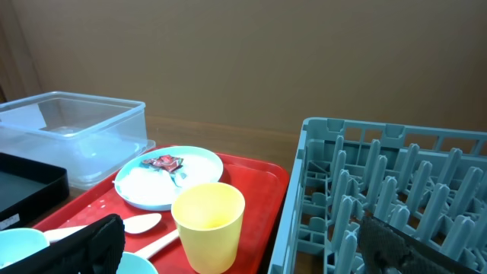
### If this photo were cropped to just its left half, would most of the light-blue bowl at (23,240) survive the crop?
Yes.

### Should a rope on the black tray at (44,190) be pulled leftwards to centre it in the frame?
No.

### If a crop mistakenly cut the part of the light-blue bowl at (23,240) out of the photo, which half was removed, right or left?
Left.

